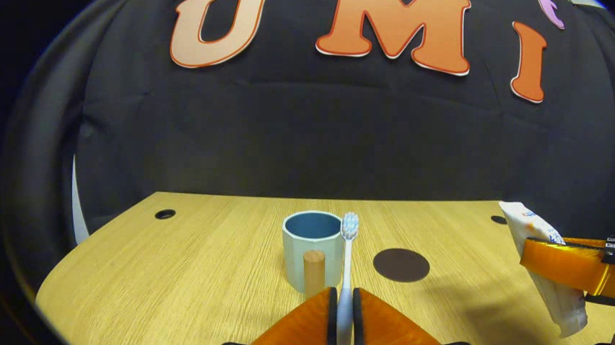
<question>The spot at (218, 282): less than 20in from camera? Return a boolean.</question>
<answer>True</answer>
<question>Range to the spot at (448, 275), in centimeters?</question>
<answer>About 28.4cm from the camera.</answer>
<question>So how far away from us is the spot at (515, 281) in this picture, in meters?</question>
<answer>Looks like 0.225m.</answer>
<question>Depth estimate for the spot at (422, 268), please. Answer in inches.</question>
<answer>Depth: 12.3in.</answer>
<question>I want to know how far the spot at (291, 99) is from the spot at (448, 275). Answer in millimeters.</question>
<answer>Roughly 507mm in a straight line.</answer>
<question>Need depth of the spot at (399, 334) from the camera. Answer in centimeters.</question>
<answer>Depth: 7.1cm.</answer>
